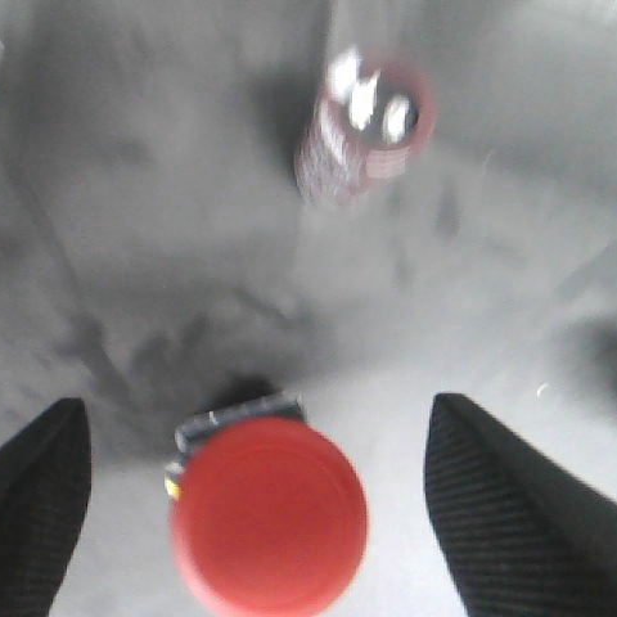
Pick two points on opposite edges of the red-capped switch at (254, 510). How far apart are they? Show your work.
Actual span ≈ 4.0 cm
Endpoints: (170, 520), (364, 497)
Span in pixels = √((364 − 170)² + (520 − 497)²) = 195 px
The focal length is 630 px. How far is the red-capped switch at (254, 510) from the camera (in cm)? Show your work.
Depth = focal length × actual span ÷ span in pixels = 630 × 4.0 ÷ 195 = 12.9 cm
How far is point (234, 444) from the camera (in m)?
0.13
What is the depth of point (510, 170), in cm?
22.3
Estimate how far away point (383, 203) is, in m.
0.22
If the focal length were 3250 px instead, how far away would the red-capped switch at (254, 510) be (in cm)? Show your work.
Depth = focal length × actual span ÷ span in pixels = 3250 × 4.0 ÷ 195 = 66.7 cm
